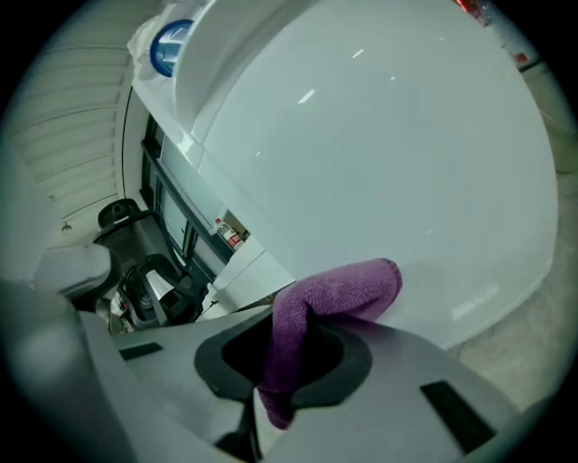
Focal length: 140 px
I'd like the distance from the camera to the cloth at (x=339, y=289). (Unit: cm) 7.1 centimeters
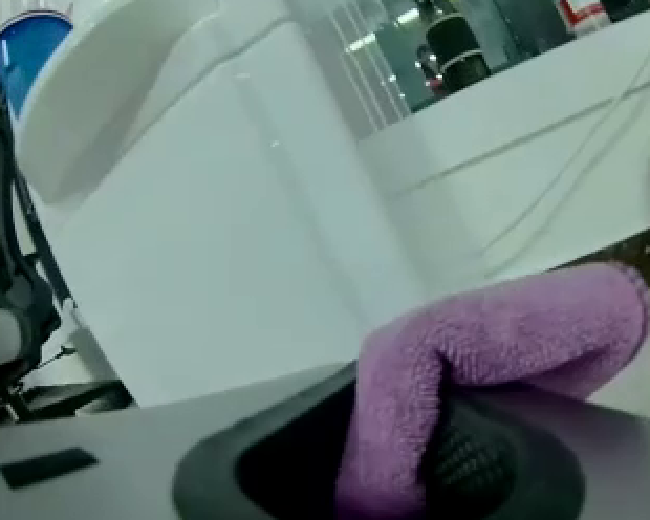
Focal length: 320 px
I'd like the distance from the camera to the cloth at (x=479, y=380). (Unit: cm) 7.6 centimeters
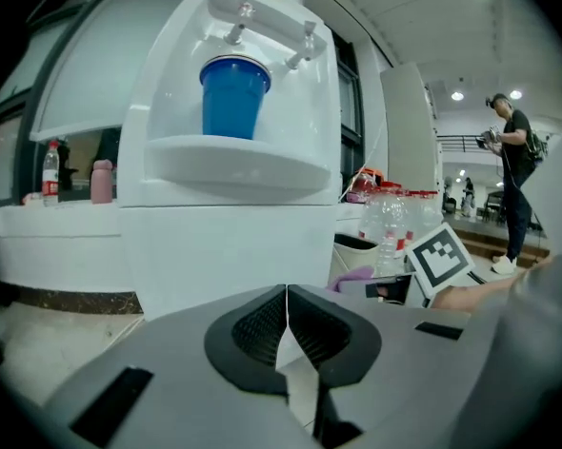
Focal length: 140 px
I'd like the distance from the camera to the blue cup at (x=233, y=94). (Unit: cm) 9.1 centimeters
